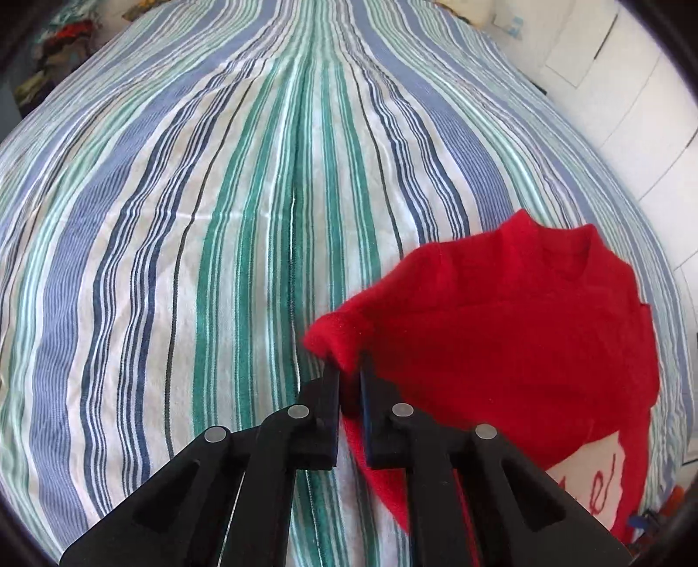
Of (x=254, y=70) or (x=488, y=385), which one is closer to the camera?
(x=488, y=385)

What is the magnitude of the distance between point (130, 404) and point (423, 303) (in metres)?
0.146

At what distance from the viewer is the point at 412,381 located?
110mm

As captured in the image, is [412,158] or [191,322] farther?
[412,158]

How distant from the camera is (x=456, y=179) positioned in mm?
178

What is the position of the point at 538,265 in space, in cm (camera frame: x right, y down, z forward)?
(13.3, -1.6, 15.0)

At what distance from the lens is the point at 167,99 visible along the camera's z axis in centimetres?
18.0

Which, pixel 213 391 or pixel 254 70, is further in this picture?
pixel 254 70

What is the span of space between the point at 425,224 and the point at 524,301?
0.077m

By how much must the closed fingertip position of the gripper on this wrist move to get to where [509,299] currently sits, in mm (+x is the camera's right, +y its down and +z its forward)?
(96, -29, 6)

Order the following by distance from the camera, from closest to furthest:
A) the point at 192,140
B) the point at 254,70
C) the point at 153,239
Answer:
the point at 153,239
the point at 192,140
the point at 254,70

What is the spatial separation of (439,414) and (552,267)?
0.461ft

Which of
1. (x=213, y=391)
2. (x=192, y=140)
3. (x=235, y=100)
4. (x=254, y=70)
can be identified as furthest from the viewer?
(x=254, y=70)

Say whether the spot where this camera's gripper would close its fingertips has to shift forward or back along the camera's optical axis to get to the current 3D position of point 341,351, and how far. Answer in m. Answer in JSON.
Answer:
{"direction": "back", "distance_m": 0.028}

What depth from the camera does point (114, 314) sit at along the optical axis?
96mm

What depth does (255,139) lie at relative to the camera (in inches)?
6.35

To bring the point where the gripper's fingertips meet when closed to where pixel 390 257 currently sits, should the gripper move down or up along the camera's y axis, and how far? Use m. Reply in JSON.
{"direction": "up", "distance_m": 0.051}

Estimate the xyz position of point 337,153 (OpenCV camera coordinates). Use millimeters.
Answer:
(-5, -92, 167)

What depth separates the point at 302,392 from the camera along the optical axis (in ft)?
0.273

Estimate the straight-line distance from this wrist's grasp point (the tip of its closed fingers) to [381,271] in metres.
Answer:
0.047

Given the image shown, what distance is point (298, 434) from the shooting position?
0.067 meters

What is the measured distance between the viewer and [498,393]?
11.1 centimetres

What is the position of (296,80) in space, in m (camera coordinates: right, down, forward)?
(-0.051, -0.220, 0.219)

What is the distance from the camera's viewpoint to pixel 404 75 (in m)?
0.297

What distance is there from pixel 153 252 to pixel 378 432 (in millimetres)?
131

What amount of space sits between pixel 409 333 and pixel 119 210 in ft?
0.601

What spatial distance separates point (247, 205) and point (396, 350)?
106 mm
